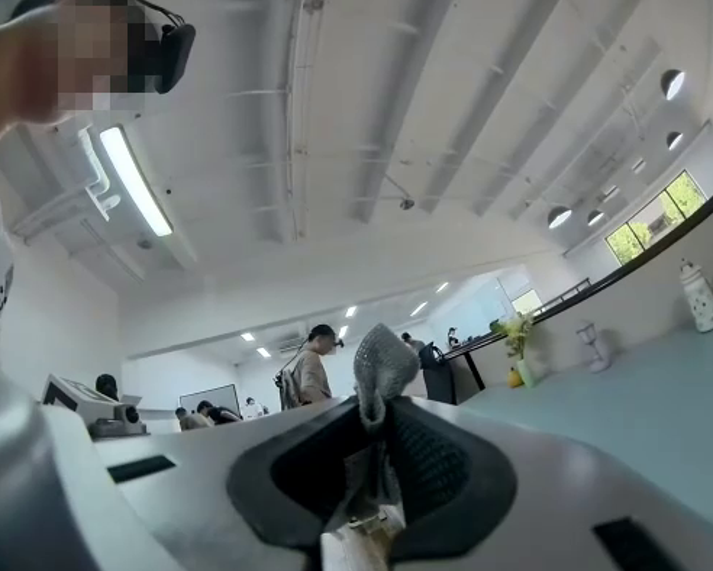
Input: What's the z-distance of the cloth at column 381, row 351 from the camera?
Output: 10 centimetres
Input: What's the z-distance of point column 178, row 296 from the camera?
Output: 265 centimetres
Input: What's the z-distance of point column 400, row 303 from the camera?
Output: 555 centimetres
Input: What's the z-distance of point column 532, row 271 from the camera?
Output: 422 centimetres
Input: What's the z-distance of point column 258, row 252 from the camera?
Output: 315 centimetres
